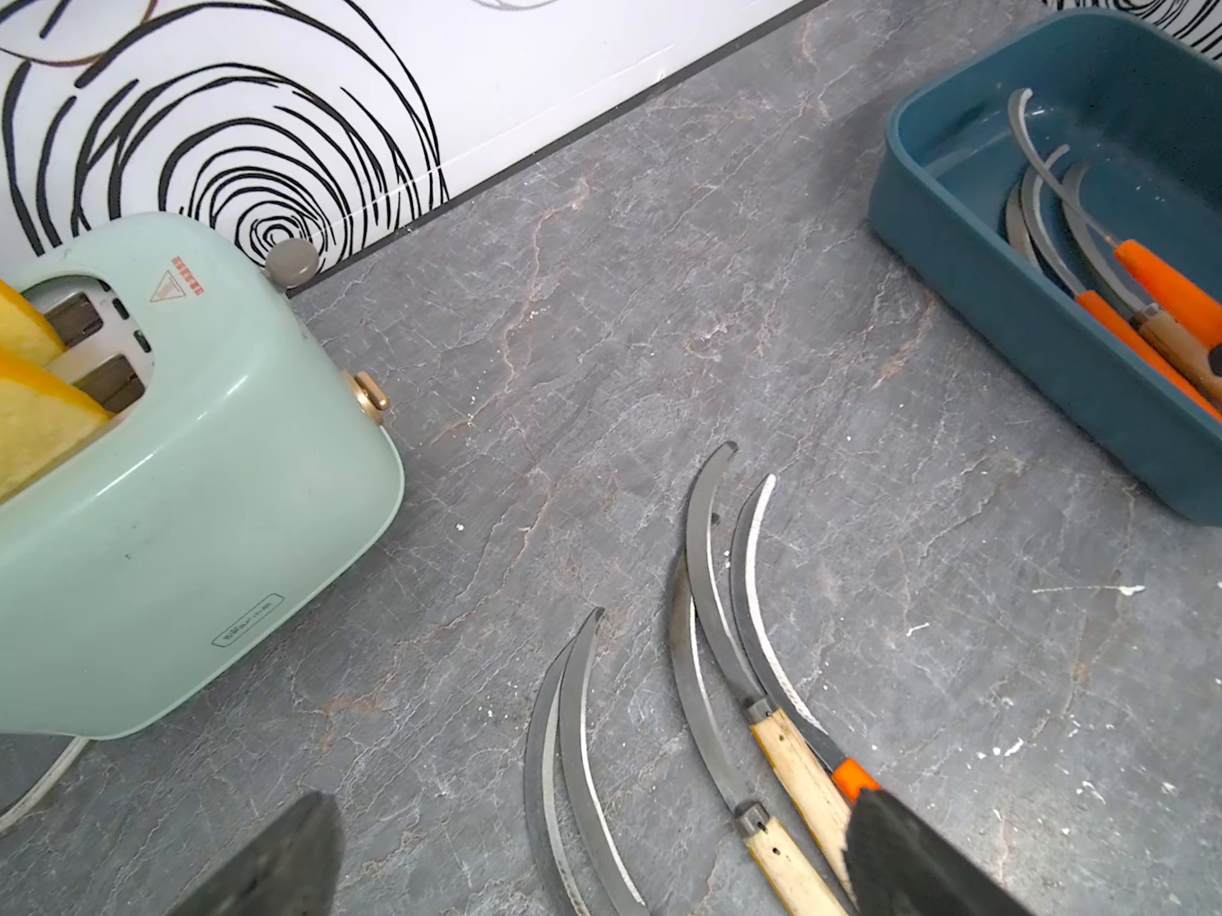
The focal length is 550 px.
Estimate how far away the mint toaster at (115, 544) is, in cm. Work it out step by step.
Actual size ~ 22.6 cm
Endpoints: (8, 733), (267, 277)
Size in pixels = sqrt((267 - 8)**2 + (733 - 277)**2) = 524 px
Depth = focal length * actual size / size in pixels = 550 * 22.6 / 524 = 23.7 cm
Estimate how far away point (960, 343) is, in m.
0.404
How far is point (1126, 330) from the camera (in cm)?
38.2
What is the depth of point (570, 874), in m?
0.291
